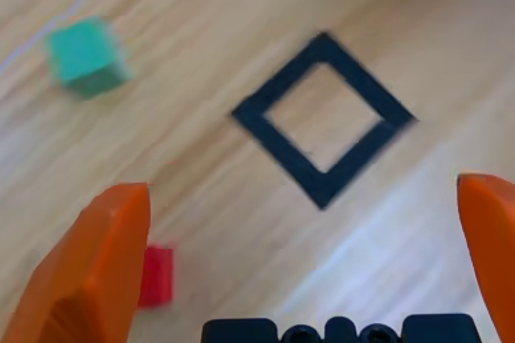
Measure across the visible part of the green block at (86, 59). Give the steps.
Actual size ≈ 5.3 cm
Edges: (73, 24), (100, 93)
Apparent size = sqrt((100 - 73)^2 + (93 - 24)^2) = 74 px
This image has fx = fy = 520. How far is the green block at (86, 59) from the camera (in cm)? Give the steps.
Distance from the camera = focal length * actual size / apparent size = 520 * 5.3 / 74 = 37.2 cm
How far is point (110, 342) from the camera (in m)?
0.099
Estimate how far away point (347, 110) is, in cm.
39.9
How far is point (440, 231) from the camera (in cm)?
38.1
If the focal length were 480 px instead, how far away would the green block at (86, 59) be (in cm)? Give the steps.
Distance from the camera = focal length * actual size / apparent size = 480 * 5.3 / 74 = 34.4 cm
